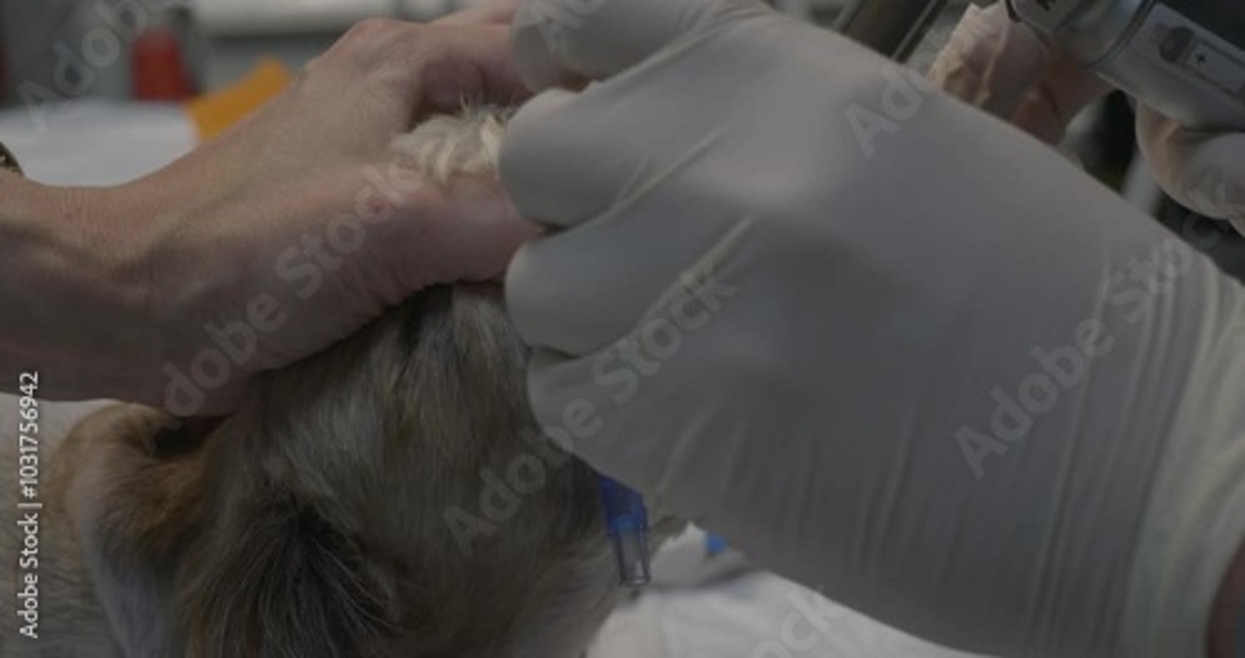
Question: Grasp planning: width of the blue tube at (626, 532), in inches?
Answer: 0.4

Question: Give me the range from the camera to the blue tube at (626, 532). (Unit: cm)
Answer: 55.7

